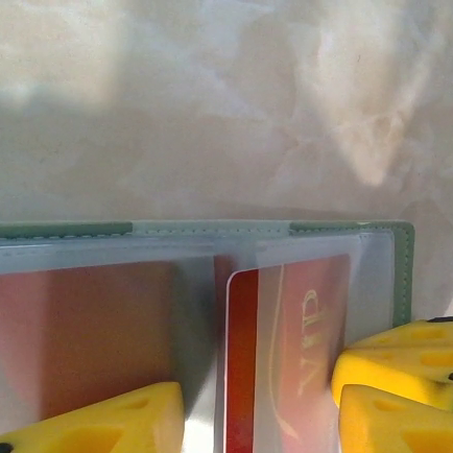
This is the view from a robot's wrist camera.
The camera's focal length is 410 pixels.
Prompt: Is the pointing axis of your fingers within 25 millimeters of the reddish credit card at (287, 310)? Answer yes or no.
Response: yes

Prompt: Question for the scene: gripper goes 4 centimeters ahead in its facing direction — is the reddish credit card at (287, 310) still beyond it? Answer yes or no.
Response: no

